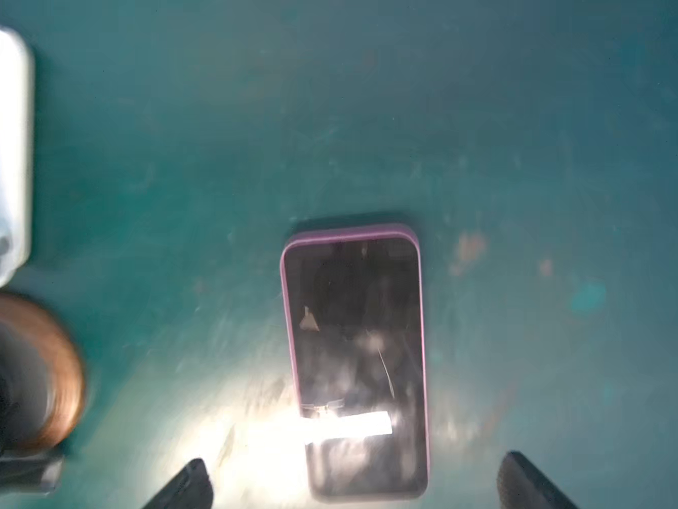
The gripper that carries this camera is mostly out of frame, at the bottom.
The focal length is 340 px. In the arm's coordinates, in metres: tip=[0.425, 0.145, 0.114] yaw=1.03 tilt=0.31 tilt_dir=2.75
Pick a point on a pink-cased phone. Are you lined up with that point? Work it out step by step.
Pink-cased phone: pixel (353, 358)
Going straight down, the gripper lands at: (351, 349)
Offset right in the picture ≈ 0.002 m
Offset up in the picture ≈ -0.005 m
Picture right, in the arm's axes = (cos(yaw), sin(yaw)) = (cos(1.03), sin(1.03)) = (0.515, 0.857)
Picture up, in the arm's axes = (-sin(yaw), cos(yaw)) = (-0.857, 0.515)
Move = offset right × picture right + offset up × picture up = 0.002 × (0.515, 0.857) + (-0.005) × (-0.857, 0.515) = (0.005, -0.001) m
New position = tip + move = (0.425, 0.145) + (0.005, -0.001) = (0.430, 0.144) m
Distance to move = √(0.005² + (-0.001)²) = 0.005 m
Lined up (within 0.02 m)? 0.005 < 0.02, so yes
